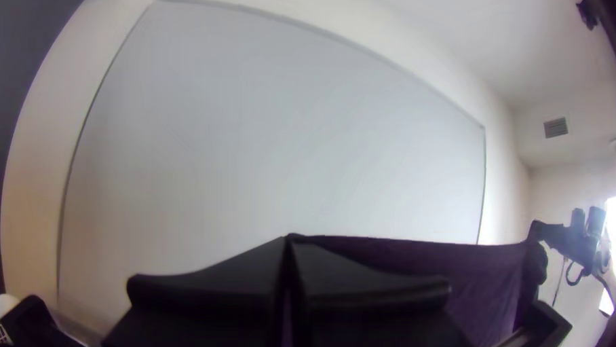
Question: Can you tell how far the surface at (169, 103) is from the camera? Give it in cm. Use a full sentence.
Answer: Relative to the camera, the surface at (169, 103) sits at a depth of 64.2 cm.

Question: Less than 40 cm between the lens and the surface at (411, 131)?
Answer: No

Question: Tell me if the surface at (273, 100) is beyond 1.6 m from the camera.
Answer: No

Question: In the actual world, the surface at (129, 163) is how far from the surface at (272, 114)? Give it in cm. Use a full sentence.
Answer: The 3D distance between the surface at (129, 163) and the surface at (272, 114) comes to 49.8 cm.

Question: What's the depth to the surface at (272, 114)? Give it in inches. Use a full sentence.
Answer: From where the picture was taken, the surface at (272, 114) is about 29.0 in away.

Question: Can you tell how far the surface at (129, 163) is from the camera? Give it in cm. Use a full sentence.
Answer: The z-distance from the camera to the surface at (129, 163) is 58.2 cm.

